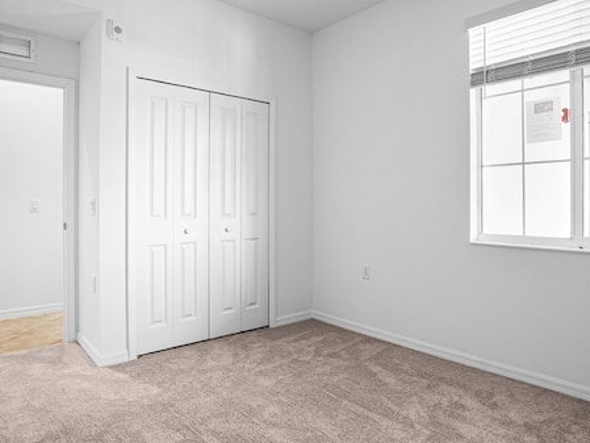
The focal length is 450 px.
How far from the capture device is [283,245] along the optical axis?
3.97 meters

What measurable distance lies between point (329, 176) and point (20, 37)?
254 cm

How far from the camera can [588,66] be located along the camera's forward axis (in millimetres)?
2361

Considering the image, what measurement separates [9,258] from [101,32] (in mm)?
2578

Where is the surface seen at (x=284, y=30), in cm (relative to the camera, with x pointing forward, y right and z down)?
(392, -9, -168)

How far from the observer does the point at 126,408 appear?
240 cm

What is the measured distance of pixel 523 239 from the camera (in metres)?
2.68

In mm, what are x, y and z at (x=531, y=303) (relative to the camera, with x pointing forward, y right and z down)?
(2569, 1411, 485)

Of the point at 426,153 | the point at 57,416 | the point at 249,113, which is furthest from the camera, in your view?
the point at 249,113

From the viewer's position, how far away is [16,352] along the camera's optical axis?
3362mm

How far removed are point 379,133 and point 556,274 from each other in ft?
5.39

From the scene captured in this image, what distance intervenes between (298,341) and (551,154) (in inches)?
86.7

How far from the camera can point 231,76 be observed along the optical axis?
3.60m

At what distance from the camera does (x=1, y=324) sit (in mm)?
4257

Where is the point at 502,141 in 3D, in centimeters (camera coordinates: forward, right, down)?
(281, 136, -52)

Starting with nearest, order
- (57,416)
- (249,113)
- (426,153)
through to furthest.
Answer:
(57,416) → (426,153) → (249,113)

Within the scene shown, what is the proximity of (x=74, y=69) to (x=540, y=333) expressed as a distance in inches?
149

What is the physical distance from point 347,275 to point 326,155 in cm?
108

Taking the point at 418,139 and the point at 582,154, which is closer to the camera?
the point at 582,154

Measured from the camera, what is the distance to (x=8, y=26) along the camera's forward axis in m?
3.33

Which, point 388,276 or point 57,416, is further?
point 388,276

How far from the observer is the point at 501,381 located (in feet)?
8.55
